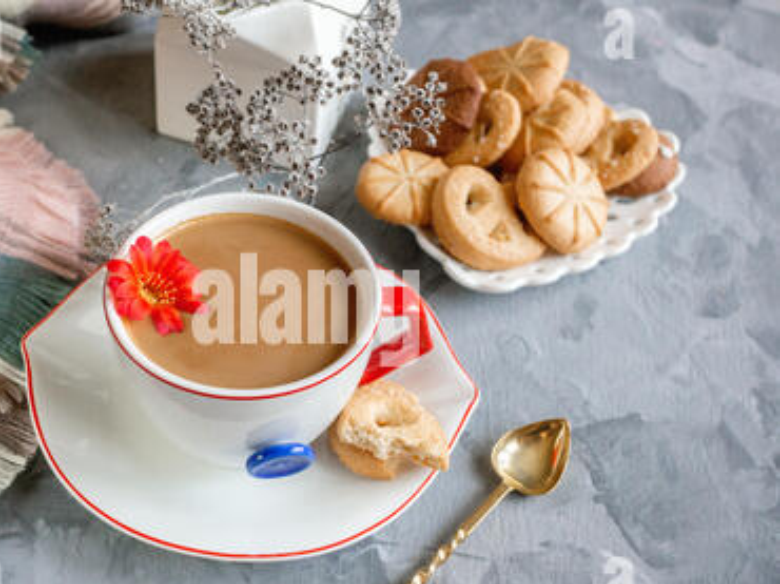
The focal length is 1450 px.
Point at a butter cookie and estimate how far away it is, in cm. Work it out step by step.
Position in the image: (481, 222)
Endpoints: (441, 178), (521, 264)
Apparent span = sqrt((521 - 441)^2 + (264 - 178)^2) = 117 px
Physical span: about 4.7 cm
Depth = focal length * physical span / apparent span = 1450 * 4.7 / 117 = 58.2 cm
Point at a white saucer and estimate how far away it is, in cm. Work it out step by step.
Position in the image: (201, 490)
Endpoints: (32, 414), (420, 494)
Apparent span = sqrt((420 - 32)^2 + (494 - 414)^2) = 396 px
Physical span: about 13.8 cm
Depth = focal length * physical span / apparent span = 1450 * 13.8 / 396 = 50.5 cm
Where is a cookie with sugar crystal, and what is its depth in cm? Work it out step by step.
Position in the image: (388, 429)
Endpoints: (340, 416), (445, 445)
Apparent span = sqrt((445 - 340)^2 + (445 - 416)^2) = 109 px
Physical span: about 3.8 cm
Depth = focal length * physical span / apparent span = 1450 * 3.8 / 109 = 50.6 cm
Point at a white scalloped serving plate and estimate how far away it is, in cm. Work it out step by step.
Position in the image: (551, 262)
Endpoints: (441, 266), (677, 199)
Apparent span = sqrt((677 - 441)^2 + (266 - 199)^2) = 245 px
Physical span: about 10.2 cm
Depth = focal length * physical span / apparent span = 1450 * 10.2 / 245 = 60.4 cm
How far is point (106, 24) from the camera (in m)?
0.674
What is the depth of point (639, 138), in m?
0.614
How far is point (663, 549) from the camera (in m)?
0.526
